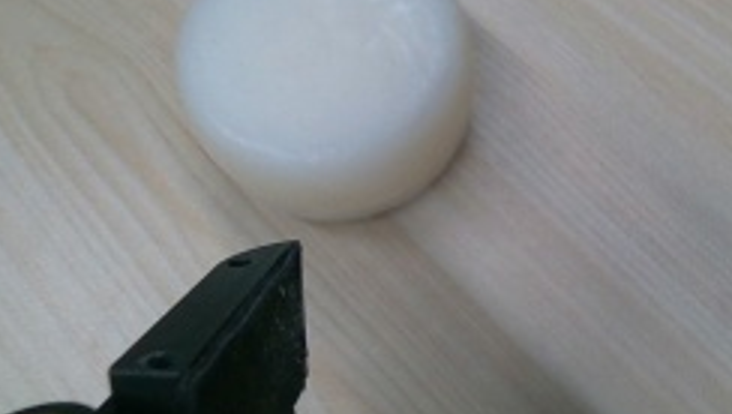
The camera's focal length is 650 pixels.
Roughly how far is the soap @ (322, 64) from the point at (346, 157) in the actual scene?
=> About 0.8 inches.
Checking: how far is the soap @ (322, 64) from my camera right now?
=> About 5.6 inches.
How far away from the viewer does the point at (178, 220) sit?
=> About 6.9 inches.
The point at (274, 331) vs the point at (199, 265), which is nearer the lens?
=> The point at (274, 331).
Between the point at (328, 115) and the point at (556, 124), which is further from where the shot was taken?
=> The point at (556, 124).
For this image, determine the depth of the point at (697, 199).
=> About 6.1 inches.
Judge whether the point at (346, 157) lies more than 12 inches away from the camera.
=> No.
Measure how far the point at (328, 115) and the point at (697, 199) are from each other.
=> About 3.7 inches.
